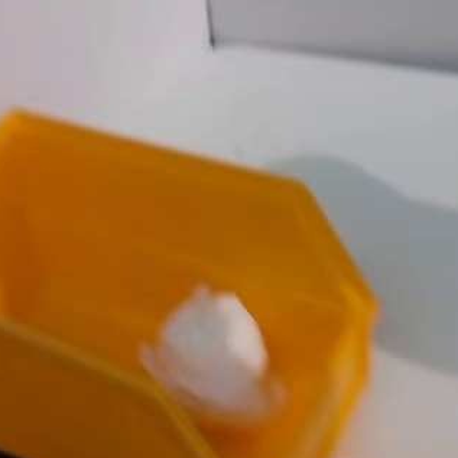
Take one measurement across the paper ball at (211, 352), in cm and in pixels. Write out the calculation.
Actual span ≈ 6.5 cm
Endpoints: (171, 312), (268, 409)
Span in pixels = sqrt((268 - 171)^2 + (409 - 312)^2) = 137 px
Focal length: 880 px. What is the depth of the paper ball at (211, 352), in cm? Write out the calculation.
Depth = focal length * actual span / span in pixels = 880 * 6.5 / 137 = 41.8 cm
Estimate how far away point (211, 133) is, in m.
0.681
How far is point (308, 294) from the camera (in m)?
0.432
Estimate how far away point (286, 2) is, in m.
0.734
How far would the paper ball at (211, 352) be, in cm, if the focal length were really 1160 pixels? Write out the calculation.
Depth = focal length * actual span / span in pixels = 1160 * 6.5 / 137 = 55.0 cm
